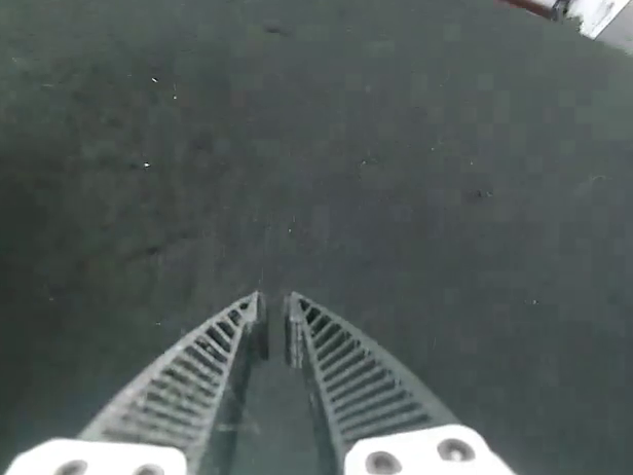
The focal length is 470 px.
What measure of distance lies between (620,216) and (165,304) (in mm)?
280

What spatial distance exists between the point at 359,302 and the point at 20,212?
6.78 inches

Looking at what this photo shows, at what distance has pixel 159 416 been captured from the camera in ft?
0.29

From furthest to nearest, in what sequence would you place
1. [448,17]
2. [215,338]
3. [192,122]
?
[448,17], [192,122], [215,338]

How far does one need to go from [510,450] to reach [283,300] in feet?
0.42

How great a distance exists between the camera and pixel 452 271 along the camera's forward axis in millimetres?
257

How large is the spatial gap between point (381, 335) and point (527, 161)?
159 millimetres

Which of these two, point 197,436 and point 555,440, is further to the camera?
point 555,440

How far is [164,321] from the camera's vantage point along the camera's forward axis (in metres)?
0.21

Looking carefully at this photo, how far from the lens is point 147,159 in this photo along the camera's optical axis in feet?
0.82

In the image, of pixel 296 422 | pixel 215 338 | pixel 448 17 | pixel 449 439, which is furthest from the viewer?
pixel 448 17

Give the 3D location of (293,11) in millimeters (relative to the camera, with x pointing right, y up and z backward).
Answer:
(-16, 159, -328)

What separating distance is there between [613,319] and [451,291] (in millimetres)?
96

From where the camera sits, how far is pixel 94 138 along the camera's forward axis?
0.25 meters

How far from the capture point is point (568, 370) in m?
0.24

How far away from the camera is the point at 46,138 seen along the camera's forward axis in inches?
9.66

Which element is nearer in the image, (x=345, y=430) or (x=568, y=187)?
(x=345, y=430)

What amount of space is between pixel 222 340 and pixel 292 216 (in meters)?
0.14

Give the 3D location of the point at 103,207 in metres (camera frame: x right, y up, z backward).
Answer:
(-0.107, 0.015, -0.233)

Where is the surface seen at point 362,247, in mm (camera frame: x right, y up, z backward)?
(25, -5, -252)

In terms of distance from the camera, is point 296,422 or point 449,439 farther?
point 296,422

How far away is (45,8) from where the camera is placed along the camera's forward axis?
285 mm

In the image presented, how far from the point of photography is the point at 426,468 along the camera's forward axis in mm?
78
